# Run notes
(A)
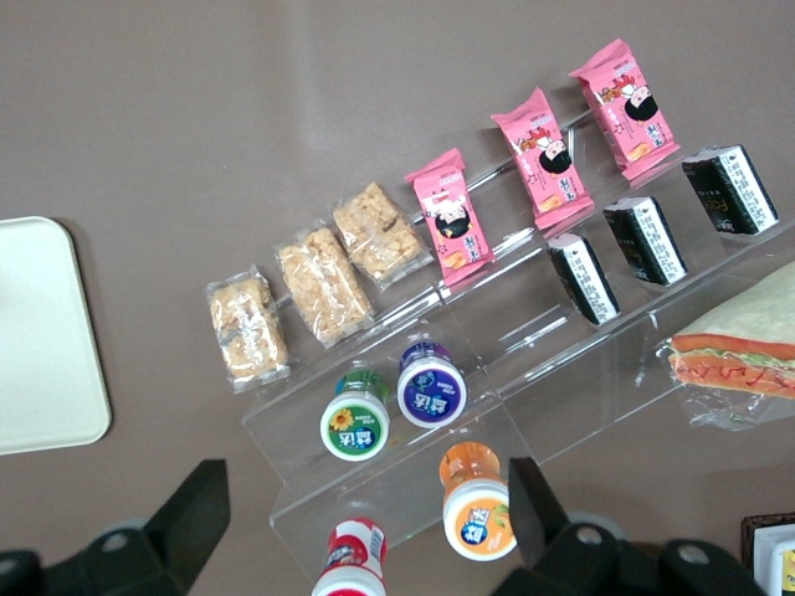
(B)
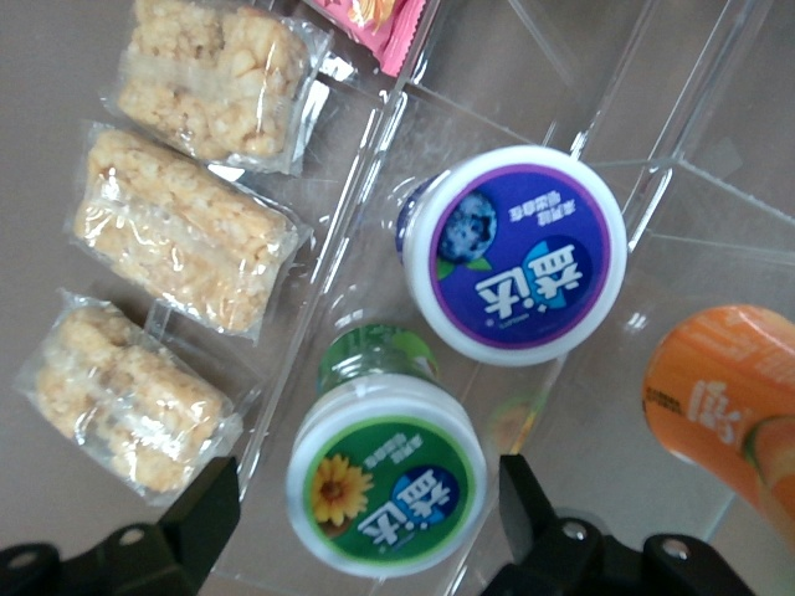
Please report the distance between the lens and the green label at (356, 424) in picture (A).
38.3 centimeters
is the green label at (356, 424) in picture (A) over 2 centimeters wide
Yes
